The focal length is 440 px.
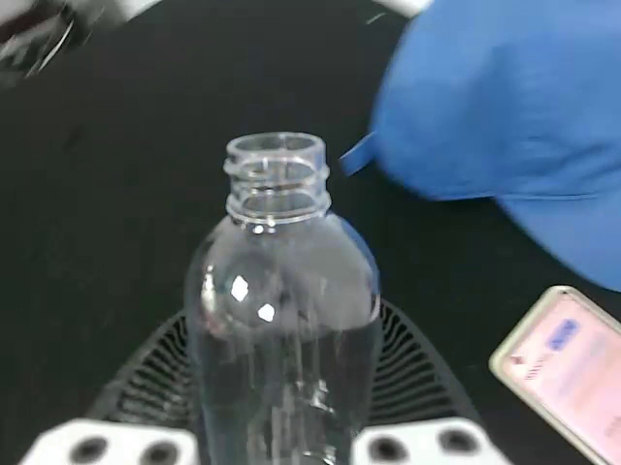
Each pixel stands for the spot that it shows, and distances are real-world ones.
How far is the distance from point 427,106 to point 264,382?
21.0 centimetres

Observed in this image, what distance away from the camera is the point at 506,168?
0.27m

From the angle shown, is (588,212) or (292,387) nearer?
(292,387)

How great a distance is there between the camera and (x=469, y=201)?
0.30 meters

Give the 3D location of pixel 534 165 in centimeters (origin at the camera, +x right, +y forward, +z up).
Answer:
(13.7, 26.5, 3.7)

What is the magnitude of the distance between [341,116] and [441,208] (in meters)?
0.10

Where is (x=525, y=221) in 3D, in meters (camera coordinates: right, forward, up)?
(0.141, 0.283, 0.004)

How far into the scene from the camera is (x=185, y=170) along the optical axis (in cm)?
32.5

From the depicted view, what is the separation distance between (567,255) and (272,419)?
0.802ft

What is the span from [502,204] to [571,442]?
14.4 cm

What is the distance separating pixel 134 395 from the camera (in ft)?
0.28

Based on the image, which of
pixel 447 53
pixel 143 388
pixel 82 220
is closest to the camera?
pixel 143 388

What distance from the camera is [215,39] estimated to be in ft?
1.24

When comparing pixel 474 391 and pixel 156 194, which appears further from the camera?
pixel 156 194

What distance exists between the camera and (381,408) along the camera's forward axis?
0.09 metres

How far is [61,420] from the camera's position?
260 mm

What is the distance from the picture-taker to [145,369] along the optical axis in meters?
0.09
